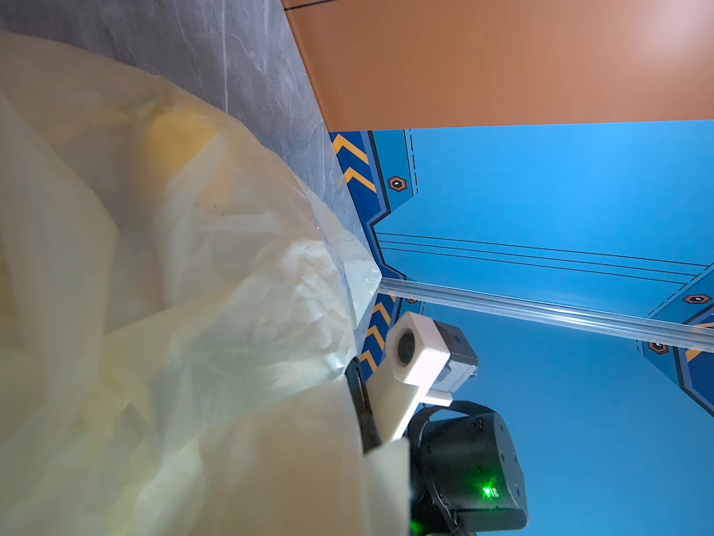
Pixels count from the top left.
Q: How much is the distance from pixel (691, 127) to pixel (522, 419)? (in centimeters) Answer in JSON.
A: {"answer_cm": 68.7}
Q: How far into the scene is pixel (550, 56), counting from the camera? (in centimeters) Answer in JSON.
A: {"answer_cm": 39.9}
Q: What's the depth of pixel (691, 127) in this frame? (in centimeters) Answer in JSON.
A: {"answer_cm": 41.6}
Q: distance camera pixel (424, 54)
(in centimeters) Answer in JSON.
A: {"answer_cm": 44.5}
Q: Which of these is closer to the viewer: pixel (537, 98) or pixel (537, 362)? Answer in JSON.
A: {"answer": "pixel (537, 98)"}
Q: Quick check: how far is pixel (654, 374) from pixel (424, 54)? (in centimeters) Answer in JSON.
A: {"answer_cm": 93.3}
Q: Quick one: depth of pixel (654, 374)? (in centimeters) Answer in JSON.
A: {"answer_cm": 77.2}
Q: Roughly how far is pixel (550, 56) from pixel (537, 362) in the actual scene? (in centimeters) Answer in JSON.
A: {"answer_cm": 74.3}
